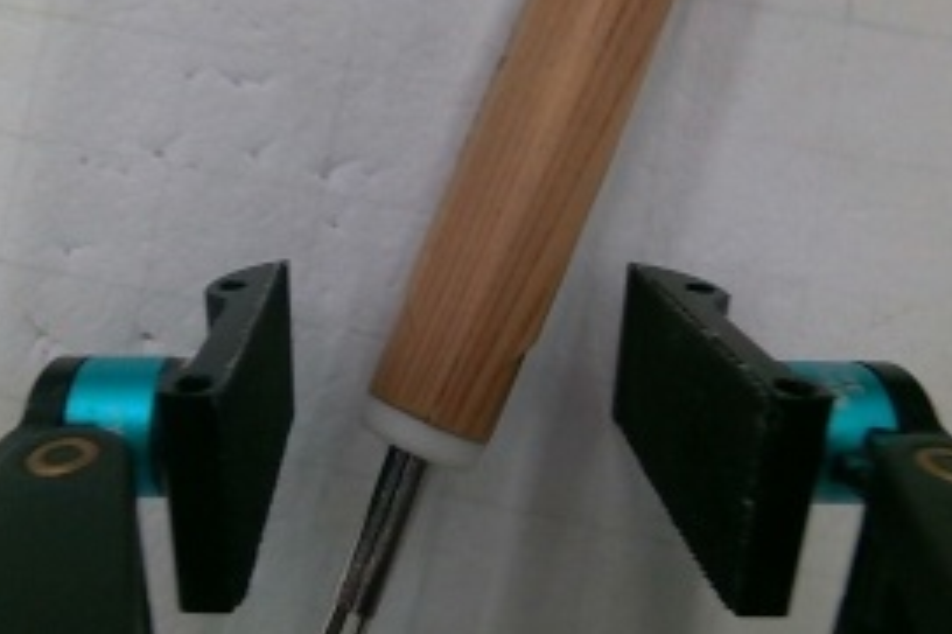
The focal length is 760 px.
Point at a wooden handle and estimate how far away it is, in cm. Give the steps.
Position in the image: (558, 103)
Edge pixels: (480, 109), (606, 161)
Size in pixels = √((606 - 480)² + (161 - 109)²) = 136 px
Physical size ≈ 1.7 cm
Distance = focal length · physical size / size in pixels = 760 · 1.7 / 136 = 9.5 cm
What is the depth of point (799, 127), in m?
0.110
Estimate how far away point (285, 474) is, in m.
0.112
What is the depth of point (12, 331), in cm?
11.5
